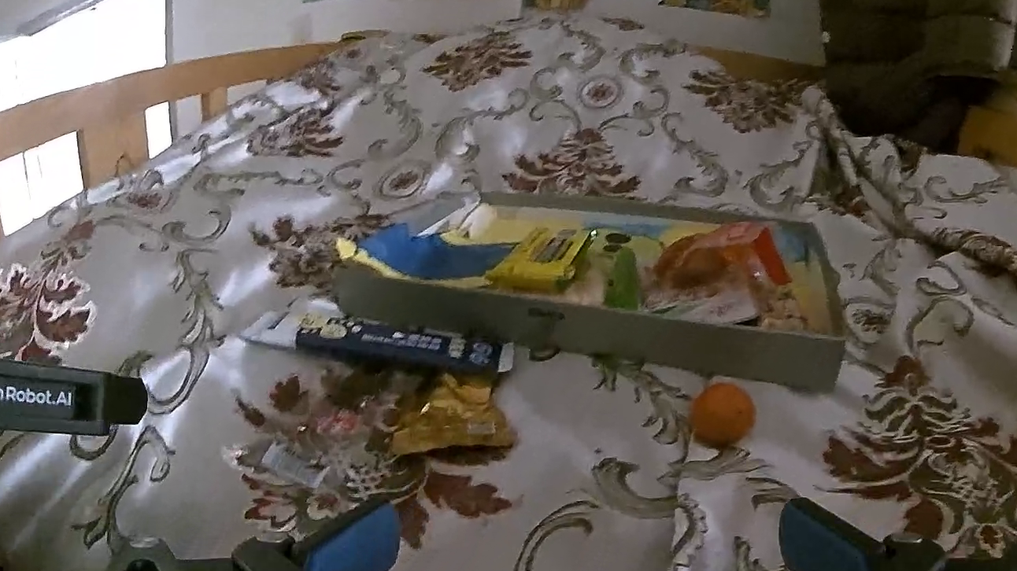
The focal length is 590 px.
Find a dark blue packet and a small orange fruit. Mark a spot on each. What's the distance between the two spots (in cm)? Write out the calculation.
Dark blue packet: pixel (402, 343), depth: about 34.7 cm
Small orange fruit: pixel (722, 414), depth: about 30.5 cm
Difference across the image: about 18.8 cm
Depth difference = 34.7 - 30.5 = 4.2 cm
Distance = sqrt(difference across the image^2 + depth difference^2) = sqrt(18.8^2 + 4.2^2) = 19.3 cm
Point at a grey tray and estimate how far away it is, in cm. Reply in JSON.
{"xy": [662, 343], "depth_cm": 35.1}
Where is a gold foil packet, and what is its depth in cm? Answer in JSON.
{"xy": [453, 421], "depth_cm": 31.1}
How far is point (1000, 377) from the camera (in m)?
0.311
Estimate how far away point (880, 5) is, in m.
0.709
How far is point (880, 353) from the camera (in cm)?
36.9
